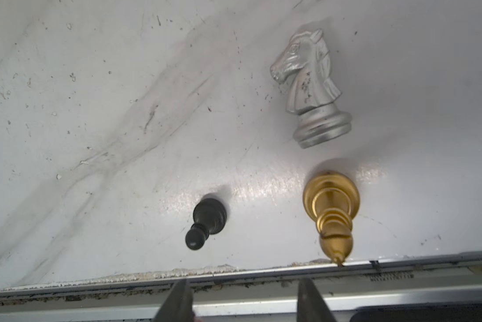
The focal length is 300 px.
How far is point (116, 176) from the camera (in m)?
0.199
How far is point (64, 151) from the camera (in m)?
0.206
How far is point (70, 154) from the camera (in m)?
0.205
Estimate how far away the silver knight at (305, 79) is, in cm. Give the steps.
Physical size ~ 5.3 cm
Opposite edges: (291, 37), (326, 141)
Size in pixels = sqrt((326 - 291)**2 + (141 - 37)**2) = 110 px
Distance from the camera = focal length * physical size / size in pixels = 300 * 5.3 / 110 = 14.5 cm
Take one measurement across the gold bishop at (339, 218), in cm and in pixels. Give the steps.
Physical size ~ 4.0 cm
Opposite edges: (319, 174), (352, 247)
Size in pixels = sqrt((352 - 319)**2 + (247 - 174)**2) = 80 px
